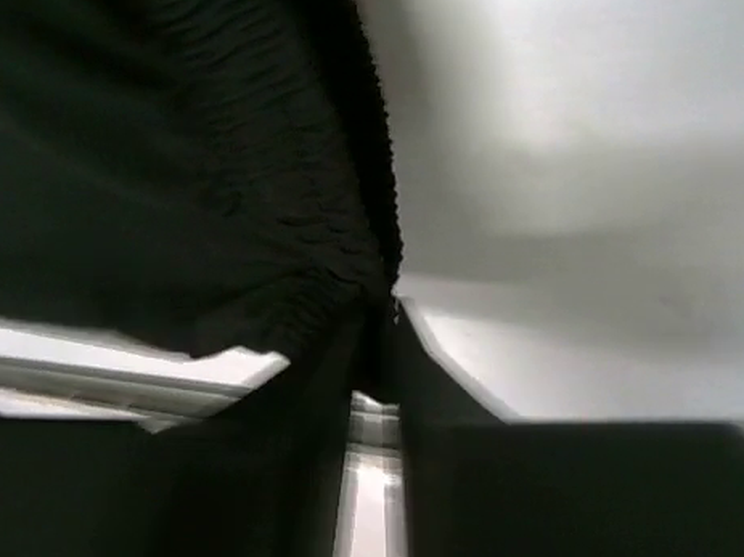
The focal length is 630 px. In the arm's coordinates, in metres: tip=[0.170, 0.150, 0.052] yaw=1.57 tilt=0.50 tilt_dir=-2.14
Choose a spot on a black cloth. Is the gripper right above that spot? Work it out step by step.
Black cloth: at (138, 145)
Going straight down, the gripper lands at: (401, 274)
Error right in the image ≈ -0.090 m
Error up in the image ≈ 0.013 m
Image right, in the arm's axes = (cos(yaw), sin(yaw)) = (cos(1.57), sin(1.57)) = (0.001, 1.000)
Image up, in the arm's axes = (-sin(yaw), cos(yaw)) = (-1.000, 0.001)
Move = error right · image right + error up · image up = -0.090 · (0.001, 1.000) + 0.013 · (-1.000, 0.001) = (-0.013, -0.090) m
Goal = tip + move = (0.170, 0.150) + (-0.013, -0.090) = (0.157, 0.060) m
Distance to move = √((-0.013)² + (-0.090)²) = 0.091 m
Lined up (within 0.02 m)? 0.091 ≥ 0.02, so no
